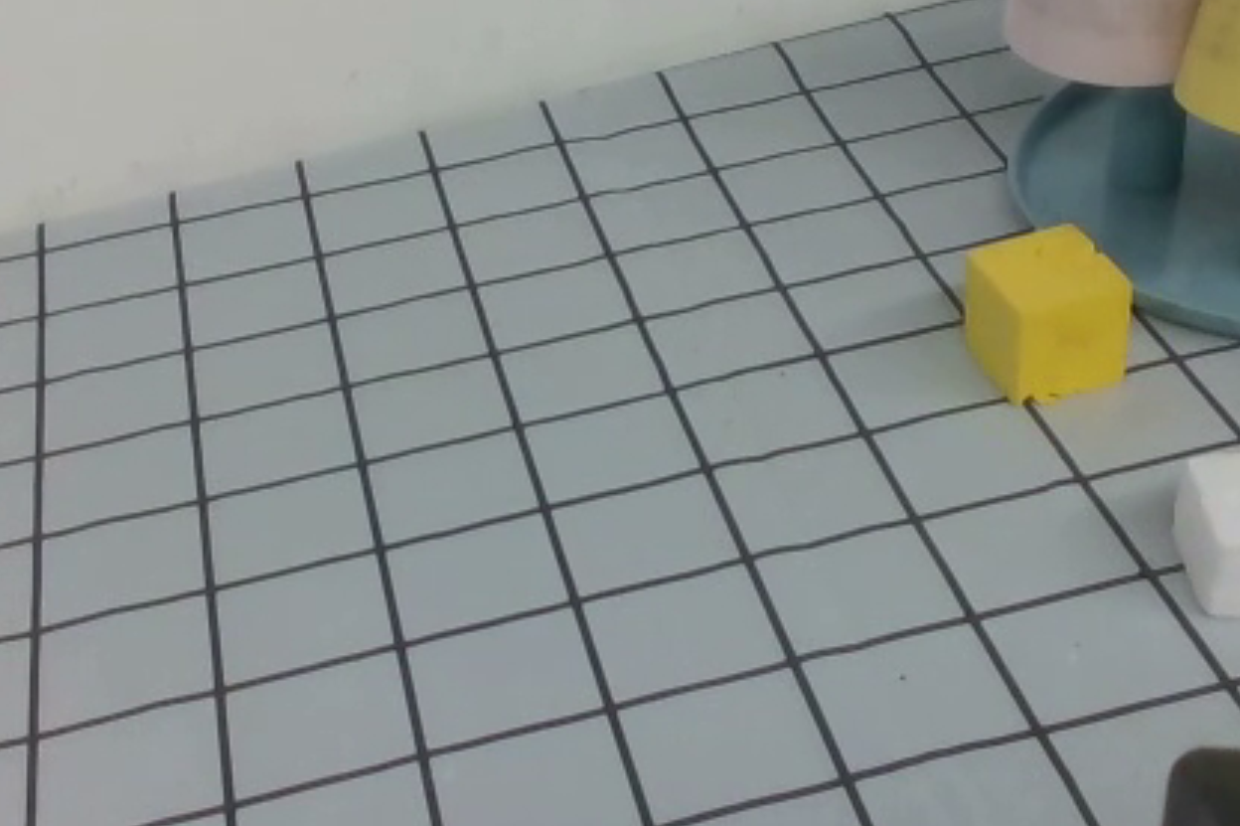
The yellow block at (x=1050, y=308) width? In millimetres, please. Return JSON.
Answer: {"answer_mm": 51}
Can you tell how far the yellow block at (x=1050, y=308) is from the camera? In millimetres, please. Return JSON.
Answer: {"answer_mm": 520}
